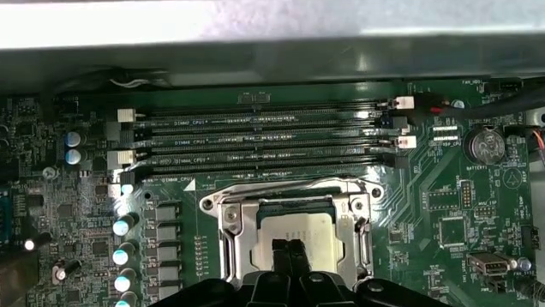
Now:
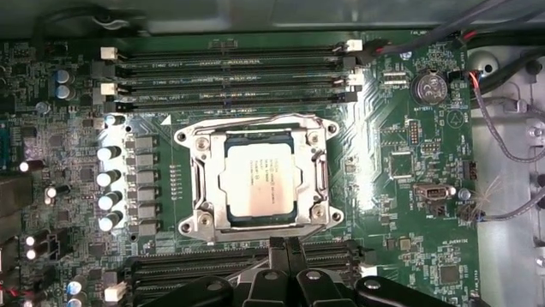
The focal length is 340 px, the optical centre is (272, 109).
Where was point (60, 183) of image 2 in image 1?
[70, 259]
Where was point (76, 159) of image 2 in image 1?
[88, 231]
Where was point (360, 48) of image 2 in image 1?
[411, 106]
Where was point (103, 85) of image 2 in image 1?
[120, 153]
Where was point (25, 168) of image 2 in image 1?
[31, 246]
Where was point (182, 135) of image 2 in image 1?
[209, 203]
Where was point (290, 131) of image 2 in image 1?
[330, 198]
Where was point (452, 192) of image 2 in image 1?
[514, 266]
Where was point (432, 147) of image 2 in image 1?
[487, 211]
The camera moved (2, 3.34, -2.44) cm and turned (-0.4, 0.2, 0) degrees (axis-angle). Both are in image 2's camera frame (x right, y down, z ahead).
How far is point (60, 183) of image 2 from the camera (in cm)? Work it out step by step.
In image 1: (70, 259)
Lens distortion: small
Without the rotation = (70, 259) rotated by (0.4, -0.2, 0) degrees = (69, 256)
Disparity in y = 256 - 183 = 73 px
Pixels from centre = 256 - 109 = 147 px
Depth = (focal length * move down - pixels from centre * move ahead) / disparity = (340 * 3.34 - 147 * (-2.44)) / 73 = (1135.6 - (-358.68)) / 73 = 1494.28 / 73 = 20.5 cm
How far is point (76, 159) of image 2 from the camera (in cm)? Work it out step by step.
In image 1: (88, 231)
Lens distortion: small
Without the rotation = (88, 231) rotated by (0.4, -0.2, 0) degrees = (87, 229)
Disparity in y = 229 - 159 = 70 px
Pixels from centre = 229 - 109 = 120 px
Depth = (focal length * move down - pixels from centre * move ahead) / disparity = (340 * 3.34 - 120 * (-2.44)) / 70 = (1135.6 - (-292.8)) / 70 = 1428.4 / 70 = 20.4 cm
